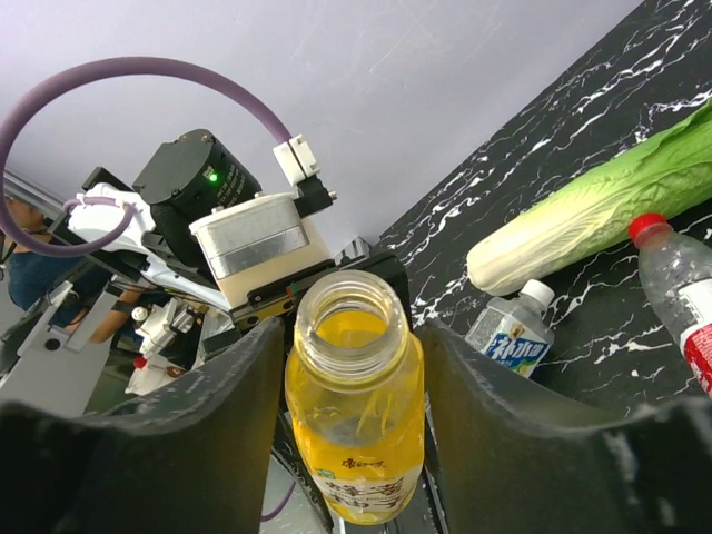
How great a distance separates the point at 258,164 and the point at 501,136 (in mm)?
417

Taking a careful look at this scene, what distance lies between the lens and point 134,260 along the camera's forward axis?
529 millimetres

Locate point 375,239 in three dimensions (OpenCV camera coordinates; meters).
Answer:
(0.030, -0.064, 0.874)

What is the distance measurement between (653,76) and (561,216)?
0.283 meters

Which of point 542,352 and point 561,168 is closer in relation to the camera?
point 542,352

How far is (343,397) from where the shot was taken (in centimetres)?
12.6

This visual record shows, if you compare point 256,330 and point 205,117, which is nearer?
point 256,330

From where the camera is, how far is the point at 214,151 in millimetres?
243

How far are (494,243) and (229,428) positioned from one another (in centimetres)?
45.6

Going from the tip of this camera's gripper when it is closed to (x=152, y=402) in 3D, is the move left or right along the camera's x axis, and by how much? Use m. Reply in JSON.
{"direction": "left", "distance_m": 0.036}

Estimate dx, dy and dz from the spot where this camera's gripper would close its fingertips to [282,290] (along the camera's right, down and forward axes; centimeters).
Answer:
(-3.9, -0.9, 7.9)

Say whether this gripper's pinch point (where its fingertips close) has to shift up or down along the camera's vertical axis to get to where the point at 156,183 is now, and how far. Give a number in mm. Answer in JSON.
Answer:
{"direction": "up", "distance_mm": 71}

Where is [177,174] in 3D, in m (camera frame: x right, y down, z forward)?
(-0.103, -0.055, 0.245)

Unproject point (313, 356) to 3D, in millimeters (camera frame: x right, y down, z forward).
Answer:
(-14, 24, 125)

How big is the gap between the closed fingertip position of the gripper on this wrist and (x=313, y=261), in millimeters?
87

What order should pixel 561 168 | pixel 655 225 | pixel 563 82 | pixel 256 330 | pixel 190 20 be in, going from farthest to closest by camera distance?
pixel 563 82 > pixel 190 20 > pixel 561 168 > pixel 655 225 > pixel 256 330

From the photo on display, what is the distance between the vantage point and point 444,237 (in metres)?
0.682

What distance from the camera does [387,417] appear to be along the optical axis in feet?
0.430

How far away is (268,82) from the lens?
691mm

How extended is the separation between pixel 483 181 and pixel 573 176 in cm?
15.4

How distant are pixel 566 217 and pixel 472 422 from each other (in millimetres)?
410

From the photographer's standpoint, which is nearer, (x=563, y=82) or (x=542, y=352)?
(x=542, y=352)

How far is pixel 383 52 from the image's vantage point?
0.683 metres

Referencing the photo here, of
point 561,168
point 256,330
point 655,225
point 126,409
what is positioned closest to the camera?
point 126,409

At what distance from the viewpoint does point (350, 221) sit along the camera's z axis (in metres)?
0.851

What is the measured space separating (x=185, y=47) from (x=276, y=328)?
672mm

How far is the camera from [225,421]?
75mm
